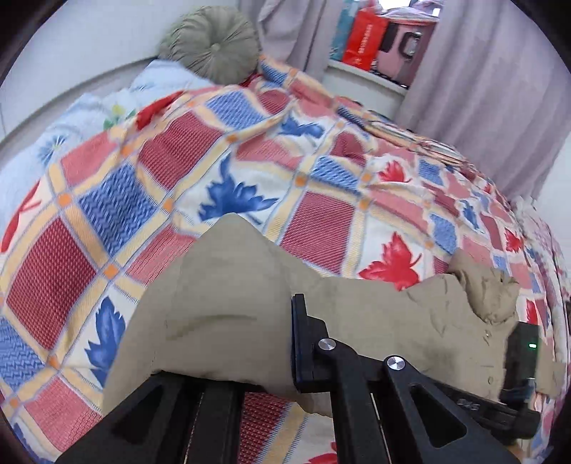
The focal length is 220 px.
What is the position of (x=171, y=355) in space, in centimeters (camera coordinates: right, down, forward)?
(-4.1, 3.9, 6.3)

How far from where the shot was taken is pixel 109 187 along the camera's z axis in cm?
20.6

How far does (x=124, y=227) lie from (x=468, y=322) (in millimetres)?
546

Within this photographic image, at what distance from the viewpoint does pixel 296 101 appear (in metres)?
0.560

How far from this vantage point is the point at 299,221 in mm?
326

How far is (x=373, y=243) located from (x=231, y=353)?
32.5 centimetres

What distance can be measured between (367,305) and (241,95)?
0.445 meters

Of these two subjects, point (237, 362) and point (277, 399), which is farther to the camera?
point (277, 399)

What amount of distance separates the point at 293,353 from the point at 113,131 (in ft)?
1.222

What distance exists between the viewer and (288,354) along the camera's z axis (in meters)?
0.078

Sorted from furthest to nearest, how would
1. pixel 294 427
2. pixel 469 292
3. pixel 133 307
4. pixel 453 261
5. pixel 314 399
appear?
pixel 453 261 > pixel 469 292 > pixel 133 307 > pixel 294 427 > pixel 314 399

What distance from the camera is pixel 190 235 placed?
0.918ft

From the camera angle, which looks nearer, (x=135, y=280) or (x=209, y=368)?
(x=209, y=368)

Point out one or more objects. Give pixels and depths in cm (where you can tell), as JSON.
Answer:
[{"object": "bedspread", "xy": [321, 200], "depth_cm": 36.6}, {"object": "round grey-green cushion", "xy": [210, 43]}, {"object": "red bag", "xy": [364, 39]}]

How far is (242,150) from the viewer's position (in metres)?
0.376

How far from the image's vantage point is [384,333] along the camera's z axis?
0.735 ft

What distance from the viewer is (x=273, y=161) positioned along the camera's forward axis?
384 millimetres

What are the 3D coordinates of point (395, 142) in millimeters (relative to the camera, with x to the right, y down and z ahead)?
(343, -324, 590)
